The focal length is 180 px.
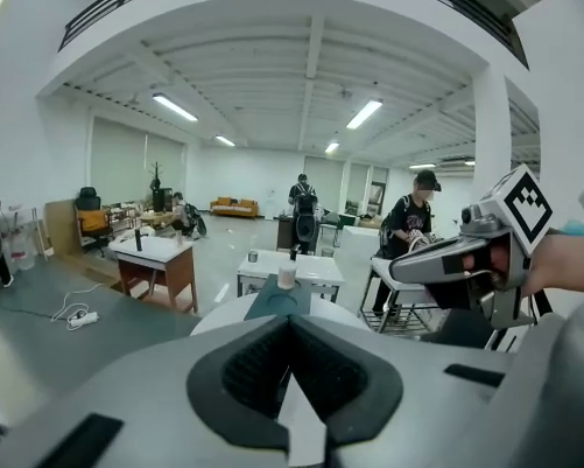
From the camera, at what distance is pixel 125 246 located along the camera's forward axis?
122.8 centimetres

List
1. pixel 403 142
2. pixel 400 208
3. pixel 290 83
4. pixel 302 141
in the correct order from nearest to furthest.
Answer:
pixel 400 208 → pixel 290 83 → pixel 403 142 → pixel 302 141

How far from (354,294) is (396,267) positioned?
2760 millimetres

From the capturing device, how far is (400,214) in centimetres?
142.9

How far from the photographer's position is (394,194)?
573.1cm

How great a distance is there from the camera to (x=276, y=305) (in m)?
0.477

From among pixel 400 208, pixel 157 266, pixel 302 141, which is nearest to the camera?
pixel 157 266

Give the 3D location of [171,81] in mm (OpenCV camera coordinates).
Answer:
(-1844, -2362, 1873)

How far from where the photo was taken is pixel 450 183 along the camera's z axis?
4.682 metres

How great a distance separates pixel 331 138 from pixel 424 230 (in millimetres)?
4691

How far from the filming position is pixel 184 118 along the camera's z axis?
384.0 cm

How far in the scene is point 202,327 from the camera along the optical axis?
1.418ft

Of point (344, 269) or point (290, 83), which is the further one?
point (344, 269)

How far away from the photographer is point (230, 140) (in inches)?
205.59

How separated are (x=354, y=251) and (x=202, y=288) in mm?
3104

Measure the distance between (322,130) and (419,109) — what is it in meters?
2.598

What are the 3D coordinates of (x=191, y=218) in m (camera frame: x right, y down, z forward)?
(-2.543, -0.379, 4.121)

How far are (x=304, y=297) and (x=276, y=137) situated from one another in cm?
594.6

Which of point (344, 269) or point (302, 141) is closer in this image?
point (344, 269)

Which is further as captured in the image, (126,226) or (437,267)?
(126,226)

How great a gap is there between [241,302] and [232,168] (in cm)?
600.0

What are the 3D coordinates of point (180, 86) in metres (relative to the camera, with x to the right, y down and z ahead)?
(-1.979, -2.618, 2.260)

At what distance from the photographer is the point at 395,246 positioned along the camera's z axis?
154.4 centimetres
